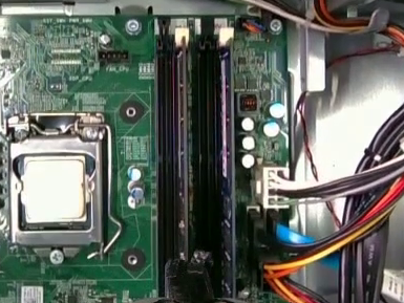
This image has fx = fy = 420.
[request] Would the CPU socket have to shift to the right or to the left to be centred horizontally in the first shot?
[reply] Right.
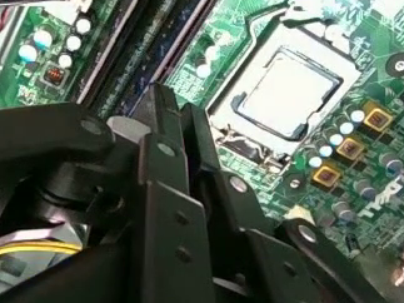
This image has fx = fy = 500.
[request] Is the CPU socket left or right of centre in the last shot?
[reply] Right.
